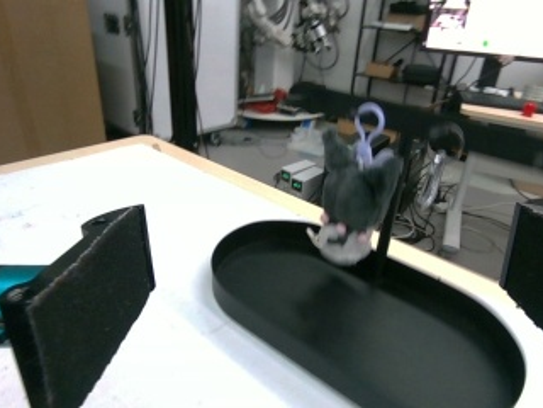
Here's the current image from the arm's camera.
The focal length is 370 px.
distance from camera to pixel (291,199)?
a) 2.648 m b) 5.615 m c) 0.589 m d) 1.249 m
c
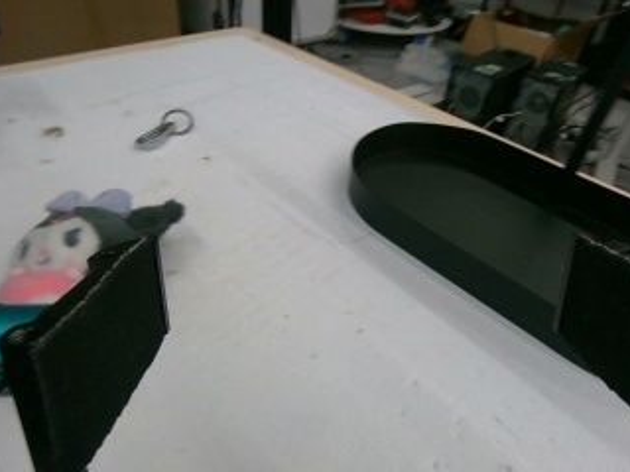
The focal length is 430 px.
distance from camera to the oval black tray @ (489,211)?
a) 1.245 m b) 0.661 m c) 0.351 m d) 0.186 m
c
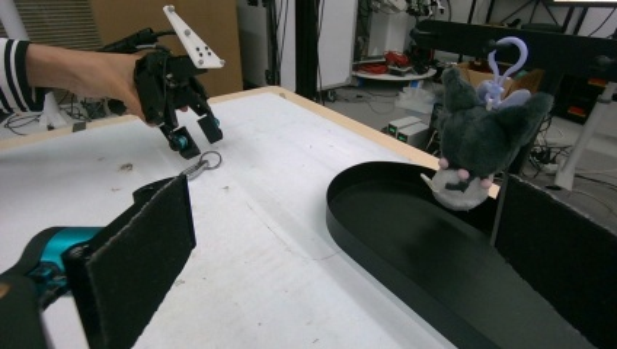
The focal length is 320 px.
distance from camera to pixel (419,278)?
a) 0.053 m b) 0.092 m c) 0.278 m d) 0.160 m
c
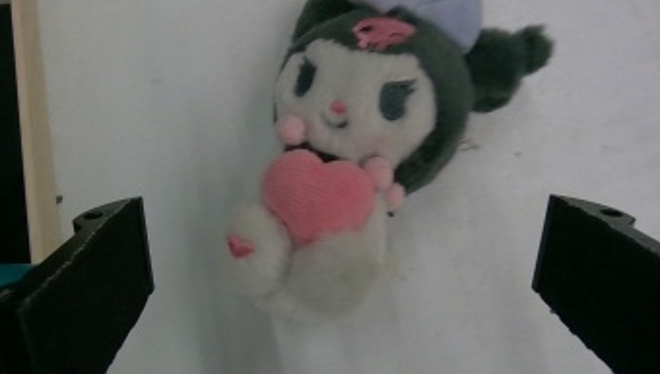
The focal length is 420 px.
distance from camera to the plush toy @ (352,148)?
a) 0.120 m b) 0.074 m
a
